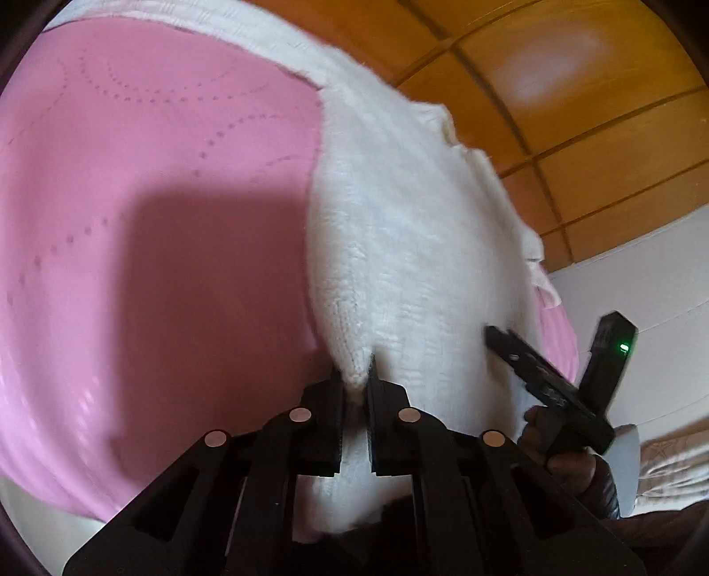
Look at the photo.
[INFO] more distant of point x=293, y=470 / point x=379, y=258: point x=379, y=258
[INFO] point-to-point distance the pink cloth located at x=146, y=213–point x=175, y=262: 2.7 cm
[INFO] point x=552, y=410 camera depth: 18.7 cm
